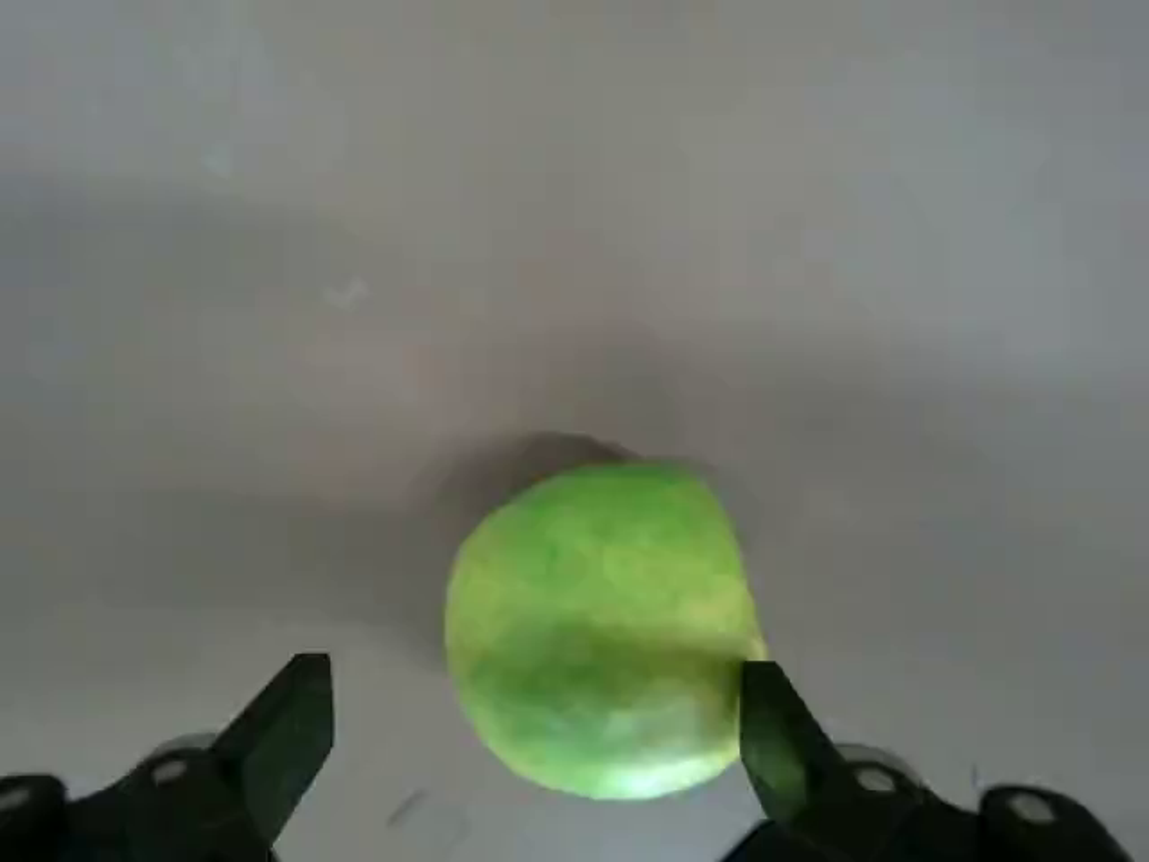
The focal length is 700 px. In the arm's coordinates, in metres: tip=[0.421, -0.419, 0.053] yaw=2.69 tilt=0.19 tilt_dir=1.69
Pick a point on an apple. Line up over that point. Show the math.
Apple: at (604, 625)
Going straight down, the gripper lands at: (540, 666)
Offset right in the picture ≈ 0.012 m
Offset up in the picture ≈ 0.019 m
Picture right, in the arm's axes = (cos(yaw), sin(yaw)) = (cos(2.69), sin(2.69)) = (-0.900, 0.436)
Picture up, in the arm's axes = (-sin(yaw), cos(yaw)) = (-0.436, -0.900)
Move = offset right × picture right + offset up × picture up = 0.012 × (-0.900, 0.436) + 0.019 × (-0.436, -0.900) = (-0.019, -0.012) m
Goal = tip + move = (0.421, -0.419) + (-0.019, -0.012) = (0.402, -0.431) m
Length of the move = √((-0.019)² + (-0.012)²) = 0.022 m
Already lined up (within 0.02 m)? 0.022 ≥ 0.02, so no
